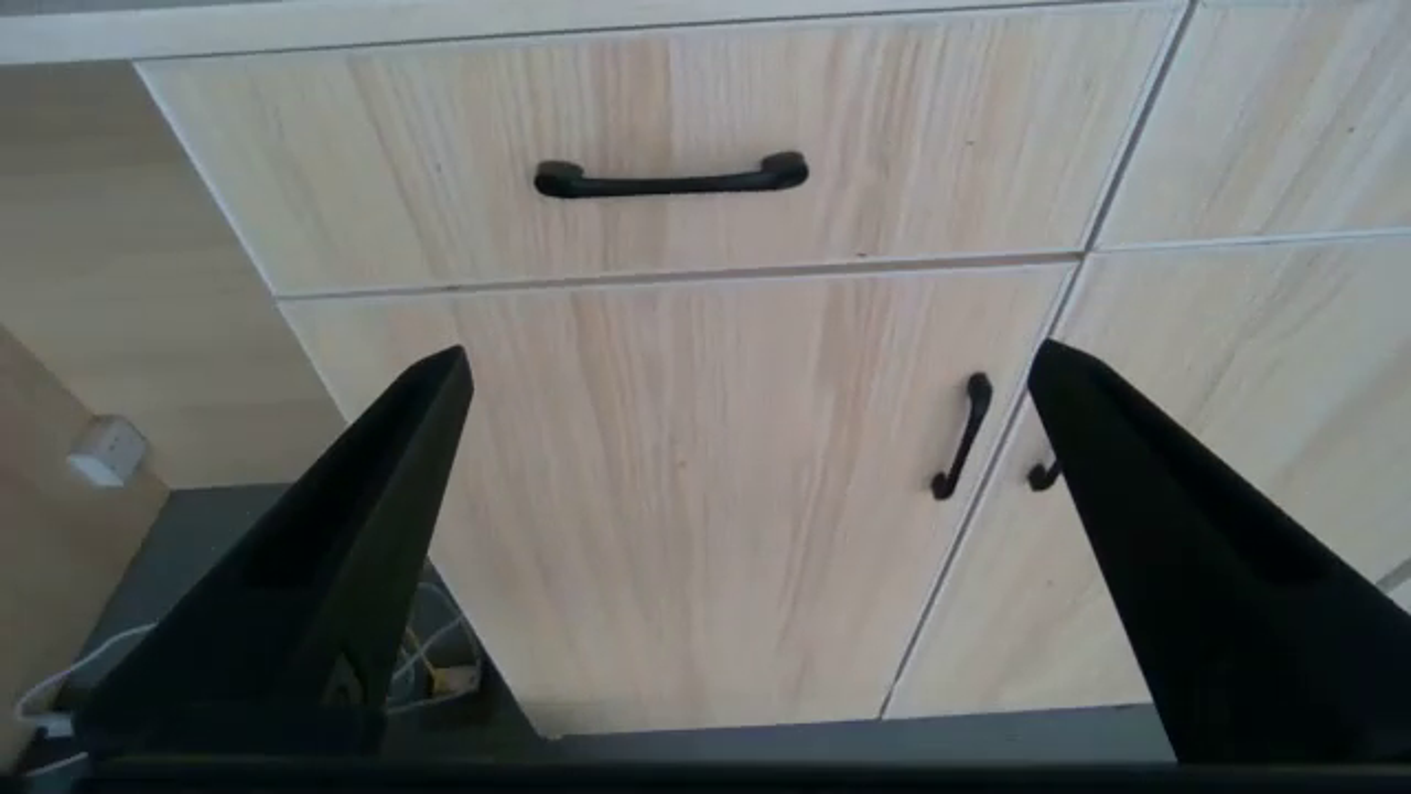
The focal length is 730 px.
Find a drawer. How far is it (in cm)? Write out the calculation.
Location: (953, 113)
Edges: (208, 178), (1130, 123)
Size in pixels = sqrt((1130 - 208)**2 + (178 - 123)**2) = 924 px
Actual size ~ 47.5 cm
Distance = focal length * actual size / size in pixels = 730 * 47.5 / 924 = 37.5 cm
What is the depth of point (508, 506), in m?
0.588
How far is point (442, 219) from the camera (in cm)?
38.1
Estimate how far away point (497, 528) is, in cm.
61.3
